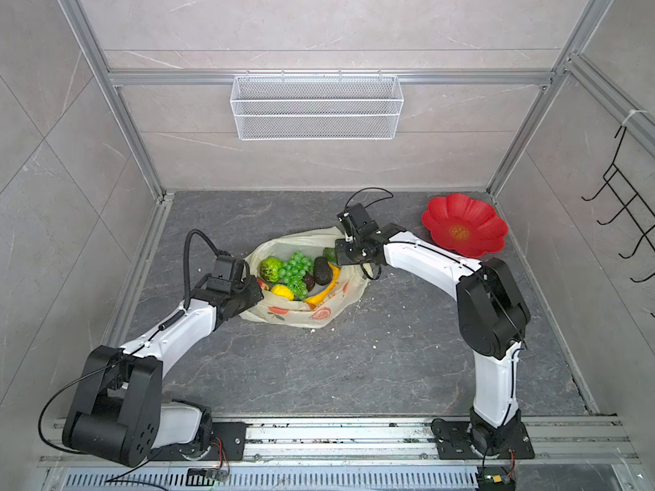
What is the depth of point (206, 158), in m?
1.155
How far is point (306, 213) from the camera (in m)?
1.172
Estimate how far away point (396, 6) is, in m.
0.816
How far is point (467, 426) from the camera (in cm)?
76.5
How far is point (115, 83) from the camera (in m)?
0.936
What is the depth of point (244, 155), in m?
1.156
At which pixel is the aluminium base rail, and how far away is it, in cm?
(234, 455), 72.9 cm
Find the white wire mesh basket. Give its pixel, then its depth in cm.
(258, 113), 95.5 cm
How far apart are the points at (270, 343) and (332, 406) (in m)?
0.209
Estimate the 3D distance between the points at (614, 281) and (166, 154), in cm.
126.6
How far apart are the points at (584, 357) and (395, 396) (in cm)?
49.8
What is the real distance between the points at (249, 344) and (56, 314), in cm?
43.5
